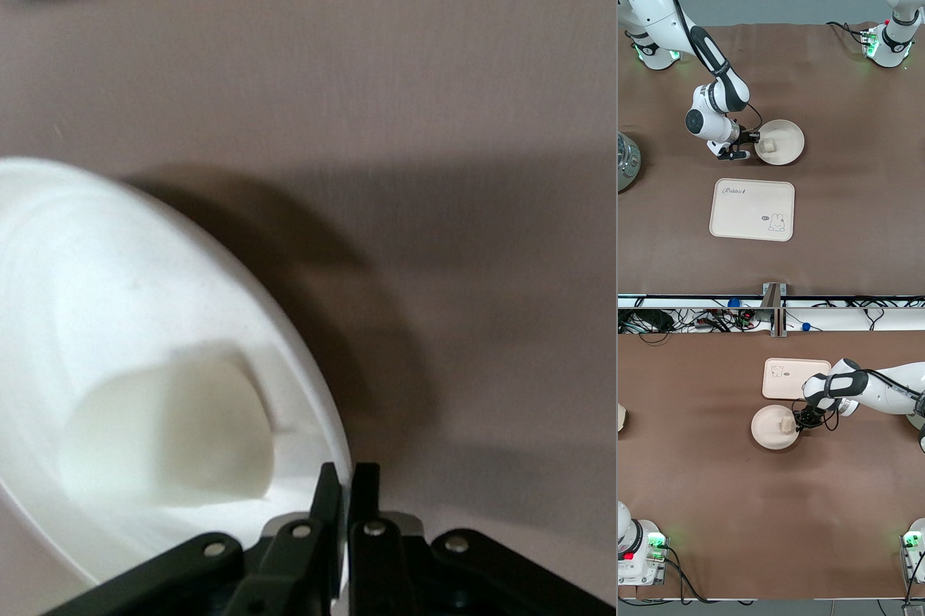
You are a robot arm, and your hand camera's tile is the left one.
Please work out how wide the bun at (168, 430) is.
about 53 millimetres

How far does the camera sit from the bun at (168, 430)?
about 185 millimetres

